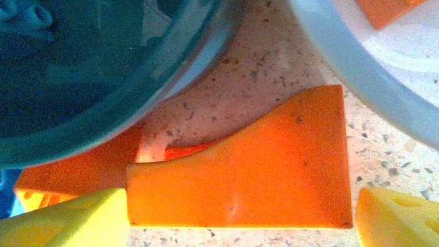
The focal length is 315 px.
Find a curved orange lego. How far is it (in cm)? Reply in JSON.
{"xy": [252, 172], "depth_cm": 8.6}
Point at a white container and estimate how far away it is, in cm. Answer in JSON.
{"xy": [355, 62], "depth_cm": 5.0}
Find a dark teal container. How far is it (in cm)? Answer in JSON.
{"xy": [180, 52], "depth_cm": 5.0}
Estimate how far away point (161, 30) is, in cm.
11.6
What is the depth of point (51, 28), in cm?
12.8
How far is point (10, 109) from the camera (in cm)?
11.7
